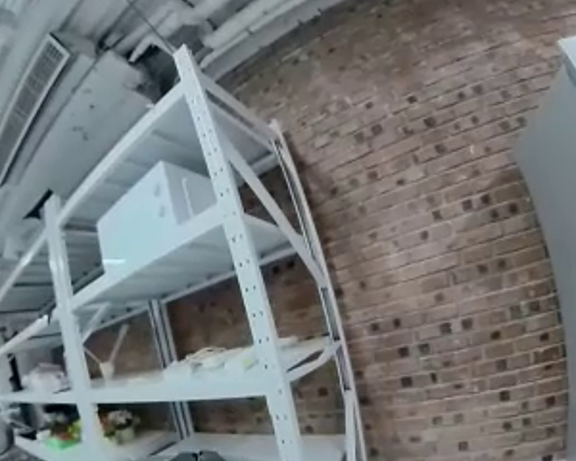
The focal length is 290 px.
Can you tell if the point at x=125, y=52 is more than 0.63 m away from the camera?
Yes.
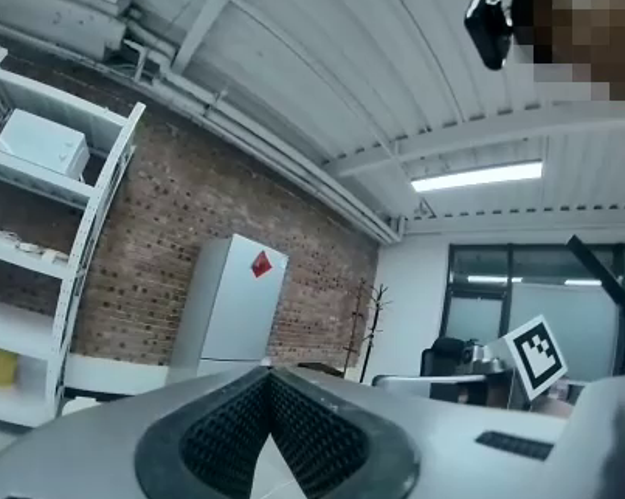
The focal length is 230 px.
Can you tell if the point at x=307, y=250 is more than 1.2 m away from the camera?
Yes.
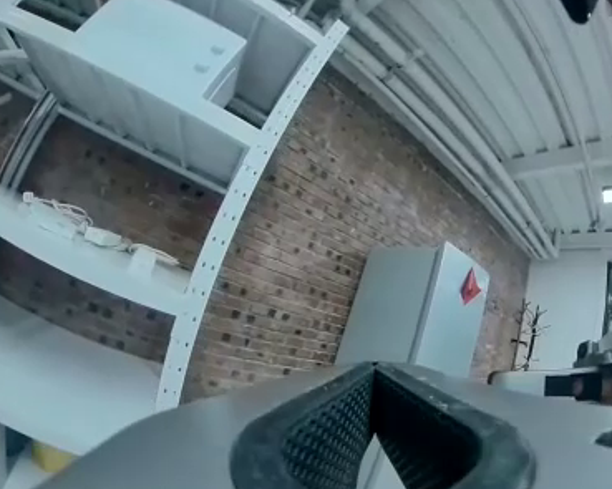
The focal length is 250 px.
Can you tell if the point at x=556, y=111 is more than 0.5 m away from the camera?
Yes.
